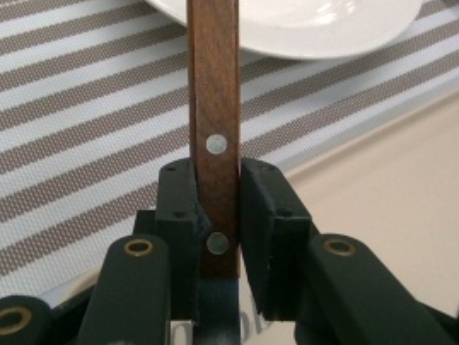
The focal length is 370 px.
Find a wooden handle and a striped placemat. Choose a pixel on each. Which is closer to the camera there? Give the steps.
Wooden handle: at (212, 12), depth: about 9.5 cm
Striped placemat: at (31, 70), depth: about 20.1 cm
Comparison: 9.5 < 20.1
Answer: wooden handle
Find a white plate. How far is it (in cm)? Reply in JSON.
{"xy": [307, 19], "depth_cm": 22.9}
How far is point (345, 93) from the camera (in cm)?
23.2
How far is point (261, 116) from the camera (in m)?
0.214
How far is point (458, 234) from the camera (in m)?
0.202
